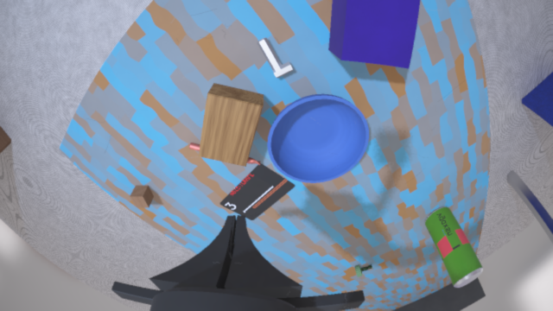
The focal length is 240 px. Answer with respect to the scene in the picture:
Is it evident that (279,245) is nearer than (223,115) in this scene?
No

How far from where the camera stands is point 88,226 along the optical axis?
1622 millimetres

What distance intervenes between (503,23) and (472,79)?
1346mm

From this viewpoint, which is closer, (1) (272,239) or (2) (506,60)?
(1) (272,239)

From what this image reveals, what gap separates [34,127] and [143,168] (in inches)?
66.81

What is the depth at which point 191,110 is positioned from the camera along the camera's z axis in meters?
0.21

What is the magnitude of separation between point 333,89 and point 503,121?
5.916 ft

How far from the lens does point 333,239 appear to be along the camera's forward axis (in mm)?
352

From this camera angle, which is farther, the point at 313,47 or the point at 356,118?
the point at 356,118

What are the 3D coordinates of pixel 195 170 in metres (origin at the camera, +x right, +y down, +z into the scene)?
(-0.092, 0.017, 0.259)

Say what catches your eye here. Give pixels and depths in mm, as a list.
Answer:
- bowl [318,138]: 235 mm
- bolt [359,269]: 399 mm
- hex key [274,59]: 183 mm
- can [453,247]: 265 mm
- card [257,193]: 282 mm
- block [230,123]: 195 mm

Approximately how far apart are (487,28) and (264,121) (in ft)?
4.66

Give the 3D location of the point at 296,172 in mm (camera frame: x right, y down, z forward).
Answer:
(20, 17, 235)

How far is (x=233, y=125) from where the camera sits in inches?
7.73

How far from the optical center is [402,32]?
0.14 metres

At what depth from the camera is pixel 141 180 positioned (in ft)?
0.87

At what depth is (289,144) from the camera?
0.23 meters

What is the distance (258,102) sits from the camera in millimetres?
191
